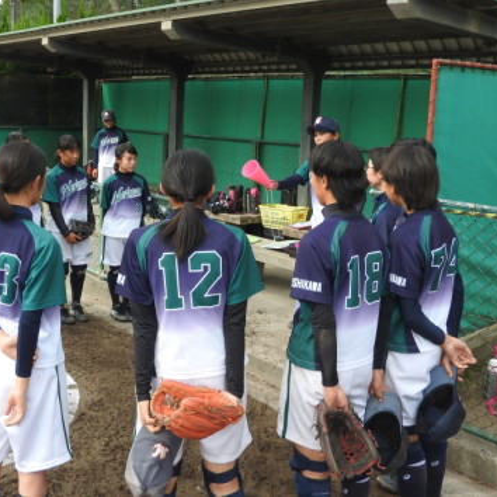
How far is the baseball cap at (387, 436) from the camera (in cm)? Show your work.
Opposite edges: (375, 397), (389, 473)
Actual size ≈ 27.4 cm
Size in the image = √((389 - 375)² + (473 - 397)²) = 77 px
Focal length ≈ 680 px
Depth = focal length × actual size / size in the image = 680 × 27.4 / 77 = 242.0 cm
